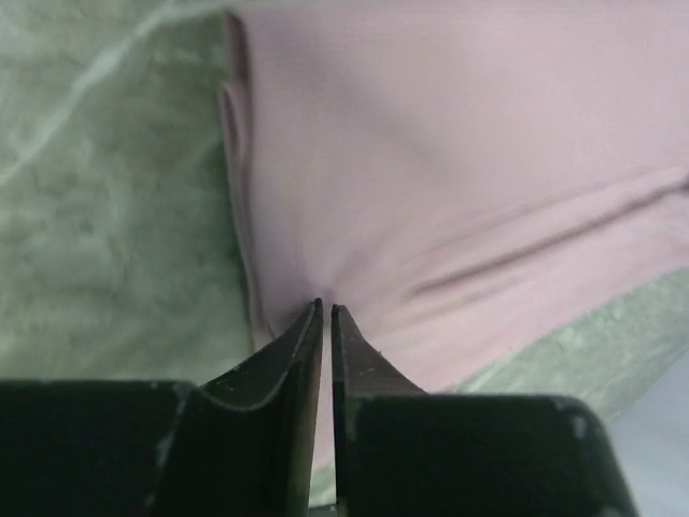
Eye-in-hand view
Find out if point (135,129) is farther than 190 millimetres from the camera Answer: no
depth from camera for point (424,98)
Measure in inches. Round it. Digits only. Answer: 6
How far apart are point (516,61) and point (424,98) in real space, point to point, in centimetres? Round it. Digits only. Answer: 4
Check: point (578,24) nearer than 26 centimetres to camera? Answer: yes
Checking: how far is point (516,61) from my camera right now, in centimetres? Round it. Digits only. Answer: 15
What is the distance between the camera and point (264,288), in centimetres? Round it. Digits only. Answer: 15
